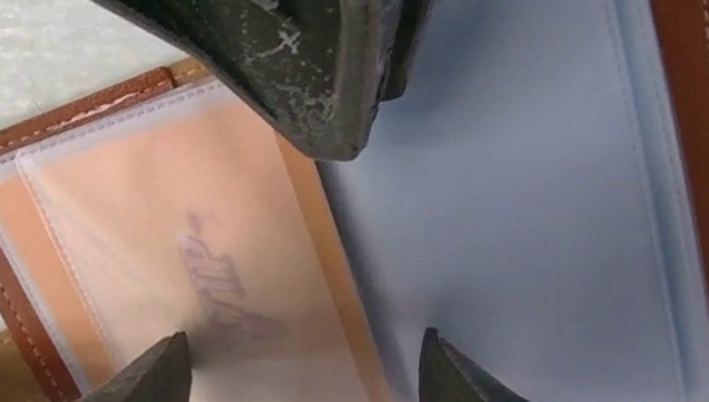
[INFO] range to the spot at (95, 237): 142 mm
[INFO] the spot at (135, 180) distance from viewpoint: 137 mm
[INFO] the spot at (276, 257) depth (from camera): 143 mm
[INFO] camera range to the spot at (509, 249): 147 mm
